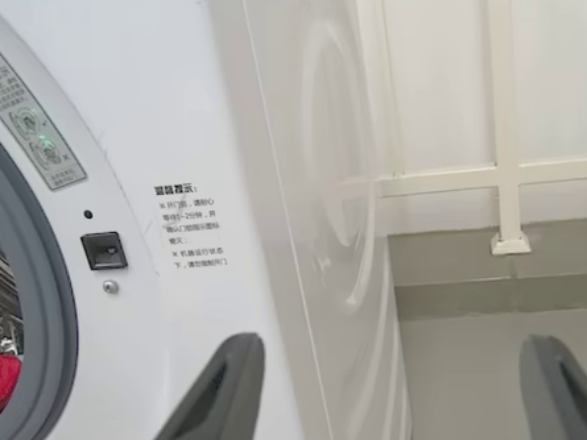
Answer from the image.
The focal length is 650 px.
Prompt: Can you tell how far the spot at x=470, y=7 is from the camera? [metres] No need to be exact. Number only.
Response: 1.21

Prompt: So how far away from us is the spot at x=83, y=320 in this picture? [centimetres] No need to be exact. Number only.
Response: 40

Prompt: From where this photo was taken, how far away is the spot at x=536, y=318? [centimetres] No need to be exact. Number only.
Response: 110

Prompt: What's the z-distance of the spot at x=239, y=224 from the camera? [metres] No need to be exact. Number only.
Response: 0.33

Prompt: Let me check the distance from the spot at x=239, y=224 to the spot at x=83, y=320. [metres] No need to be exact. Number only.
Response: 0.13

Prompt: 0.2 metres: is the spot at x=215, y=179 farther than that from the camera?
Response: Yes.

